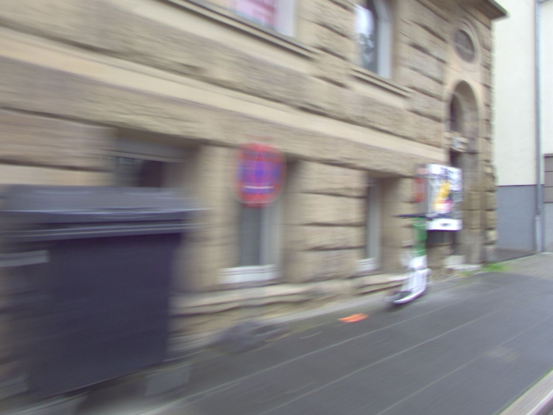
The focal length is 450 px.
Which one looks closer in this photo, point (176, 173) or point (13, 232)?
point (13, 232)

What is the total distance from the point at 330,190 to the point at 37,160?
12.0 feet

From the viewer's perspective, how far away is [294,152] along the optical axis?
5457 mm

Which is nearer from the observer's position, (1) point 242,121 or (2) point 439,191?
(1) point 242,121

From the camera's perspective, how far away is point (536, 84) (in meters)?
13.7

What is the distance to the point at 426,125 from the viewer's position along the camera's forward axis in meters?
7.90

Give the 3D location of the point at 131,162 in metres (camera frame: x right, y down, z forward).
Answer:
(-1.64, -0.49, 4.98)

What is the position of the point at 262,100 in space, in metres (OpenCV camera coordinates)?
(-0.16, -1.18, 5.12)

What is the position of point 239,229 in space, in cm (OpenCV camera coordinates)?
(-50, 28, 600)

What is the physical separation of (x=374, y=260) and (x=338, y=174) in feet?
7.17

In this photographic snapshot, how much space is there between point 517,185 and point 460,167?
7333mm

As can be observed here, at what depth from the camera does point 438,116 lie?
327 inches

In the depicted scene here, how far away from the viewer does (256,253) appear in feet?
20.5

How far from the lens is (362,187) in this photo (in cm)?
785

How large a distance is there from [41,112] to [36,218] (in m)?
1.39

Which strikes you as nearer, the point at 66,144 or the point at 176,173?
the point at 66,144

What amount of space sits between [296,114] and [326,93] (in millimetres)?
665

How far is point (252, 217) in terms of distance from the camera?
245 inches

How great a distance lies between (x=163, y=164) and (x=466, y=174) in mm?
6940

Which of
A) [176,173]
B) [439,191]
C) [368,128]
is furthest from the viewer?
[439,191]

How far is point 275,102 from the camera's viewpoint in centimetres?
527

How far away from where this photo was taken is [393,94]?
23.7ft

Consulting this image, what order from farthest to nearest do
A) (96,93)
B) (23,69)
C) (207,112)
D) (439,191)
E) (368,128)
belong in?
(439,191), (368,128), (207,112), (96,93), (23,69)
